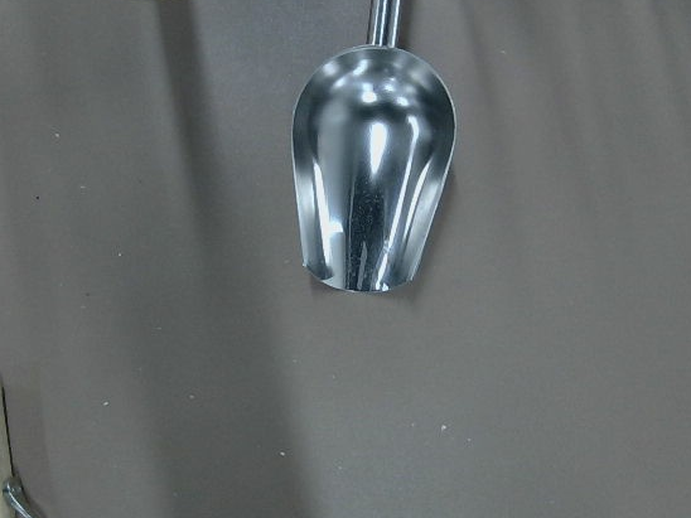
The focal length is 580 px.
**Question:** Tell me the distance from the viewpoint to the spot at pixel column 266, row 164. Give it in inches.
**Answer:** 15.1 inches.

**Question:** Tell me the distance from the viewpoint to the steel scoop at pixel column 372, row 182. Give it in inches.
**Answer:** 13.9 inches.

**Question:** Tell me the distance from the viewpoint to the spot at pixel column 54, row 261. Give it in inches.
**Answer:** 15.0 inches.

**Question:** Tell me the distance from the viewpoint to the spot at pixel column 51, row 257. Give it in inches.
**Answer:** 15.0 inches.

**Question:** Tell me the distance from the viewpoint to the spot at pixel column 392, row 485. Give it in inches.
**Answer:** 14.7 inches.

